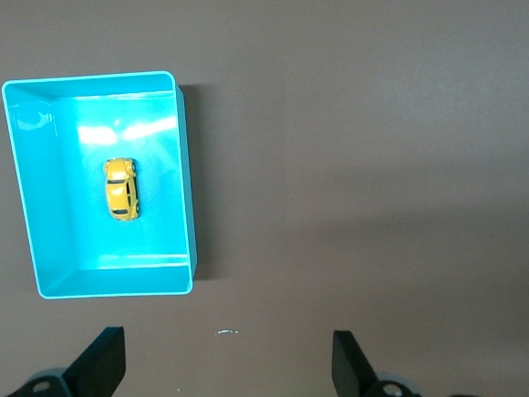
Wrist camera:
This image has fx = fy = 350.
To sit at the horizontal centre of the frame, the yellow beetle car seen at 122,199 should move right.
Looking at the image, the turquoise bin seen at 69,123 is positioned relative to the yellow beetle car seen at 122,199 in this vertical direction: up.
With the camera unmoved, the horizontal direction the turquoise bin seen at 69,123 must move in to be centred is right.
